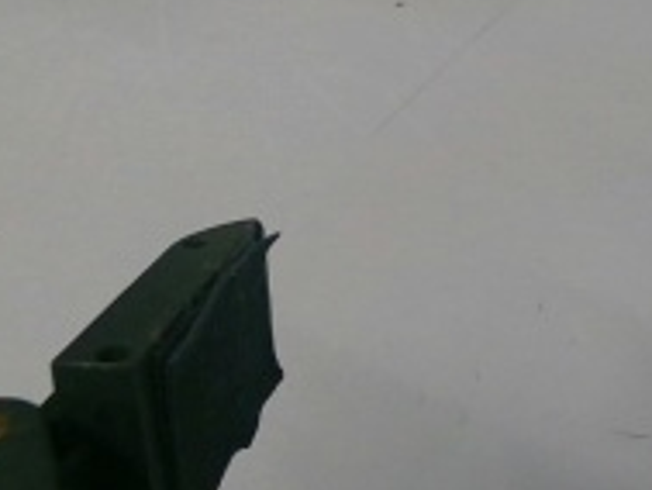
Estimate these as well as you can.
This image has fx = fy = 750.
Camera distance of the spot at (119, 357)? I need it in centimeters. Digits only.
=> 7.3
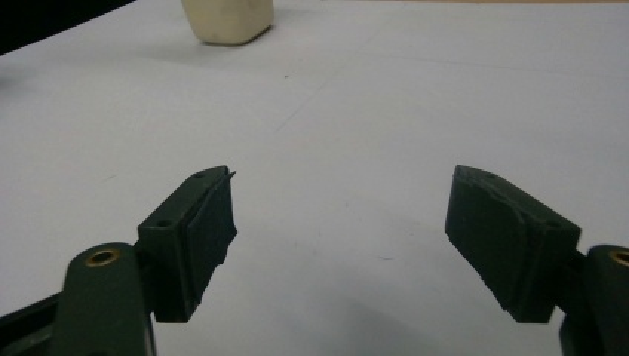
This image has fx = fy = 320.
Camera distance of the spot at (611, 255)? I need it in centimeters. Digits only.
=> 6.4
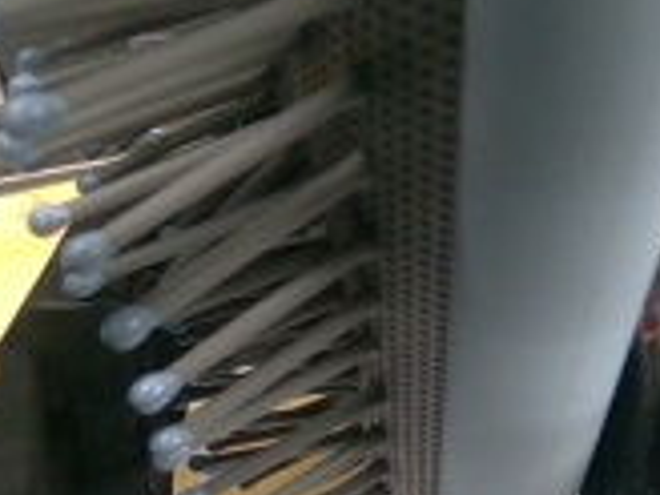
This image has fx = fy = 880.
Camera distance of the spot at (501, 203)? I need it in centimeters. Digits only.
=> 6.3
